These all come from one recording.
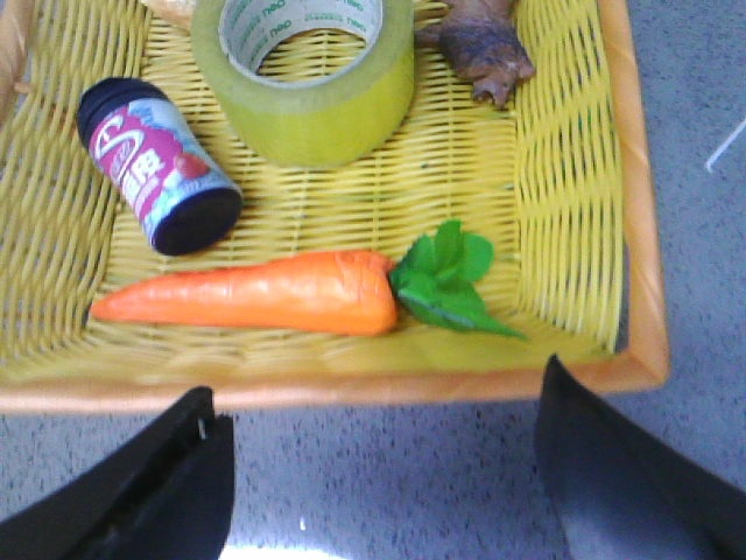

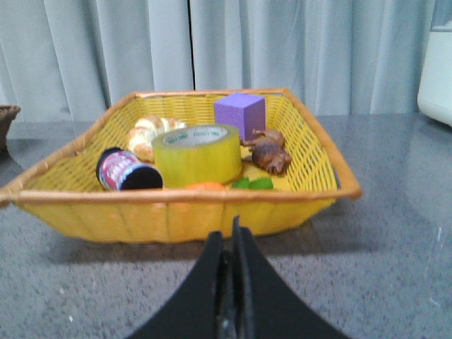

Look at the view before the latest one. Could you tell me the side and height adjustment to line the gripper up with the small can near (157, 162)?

10.0 centimeters left and 2.3 centimeters up.

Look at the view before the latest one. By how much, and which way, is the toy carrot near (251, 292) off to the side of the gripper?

5.6 centimeters left.

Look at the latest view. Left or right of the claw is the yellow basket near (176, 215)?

Left.

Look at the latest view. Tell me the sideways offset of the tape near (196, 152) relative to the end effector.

3.6 centimeters left.

